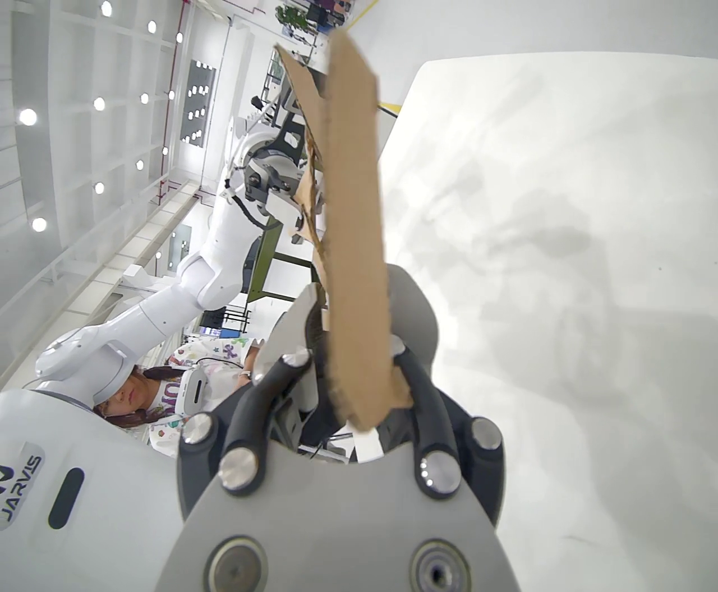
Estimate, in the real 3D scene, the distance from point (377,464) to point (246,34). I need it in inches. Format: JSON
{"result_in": 305.8}
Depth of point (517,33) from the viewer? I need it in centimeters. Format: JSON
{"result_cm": 109.4}
